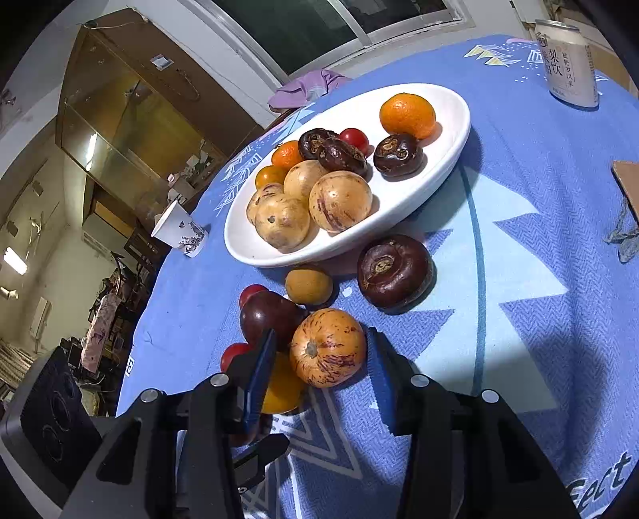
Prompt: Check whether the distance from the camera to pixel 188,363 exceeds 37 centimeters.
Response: nope

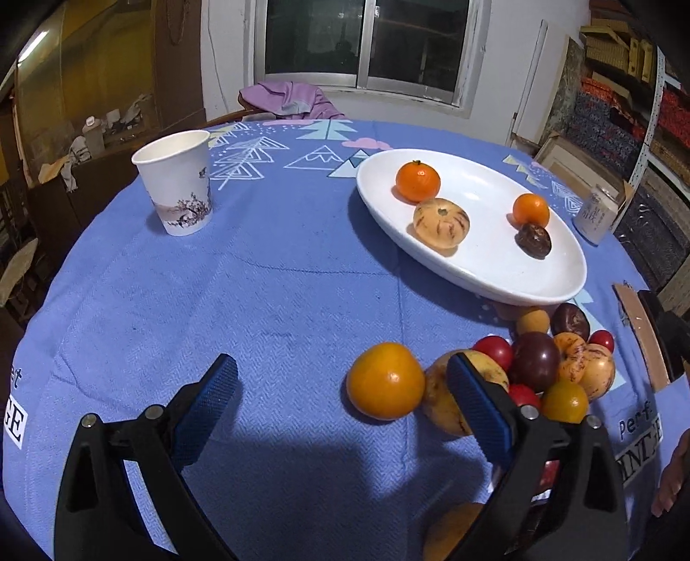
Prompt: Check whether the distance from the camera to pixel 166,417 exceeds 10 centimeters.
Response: nope

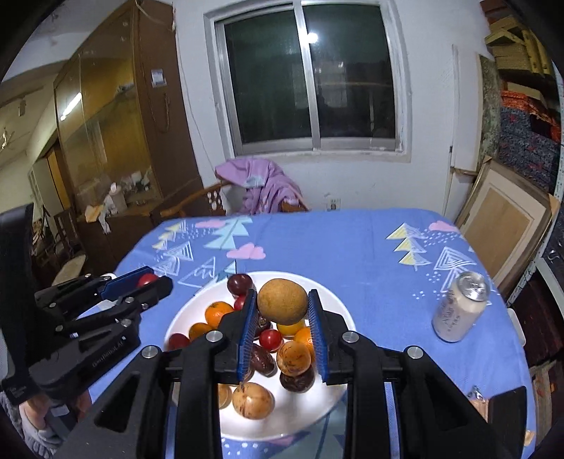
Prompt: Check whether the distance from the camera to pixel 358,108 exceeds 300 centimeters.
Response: nope

